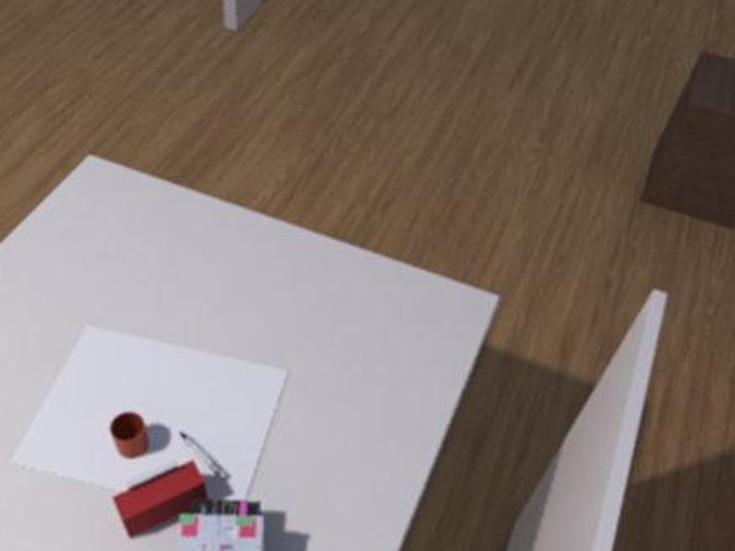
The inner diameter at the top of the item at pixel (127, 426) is 4.5cm.
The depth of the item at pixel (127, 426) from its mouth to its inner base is 4.7cm.
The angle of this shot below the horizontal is 47°.
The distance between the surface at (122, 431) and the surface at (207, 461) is 13.3cm.
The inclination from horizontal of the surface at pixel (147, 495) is 0°.
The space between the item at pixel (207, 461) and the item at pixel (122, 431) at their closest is 4.2cm.
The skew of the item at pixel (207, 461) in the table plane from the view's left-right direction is 43°.
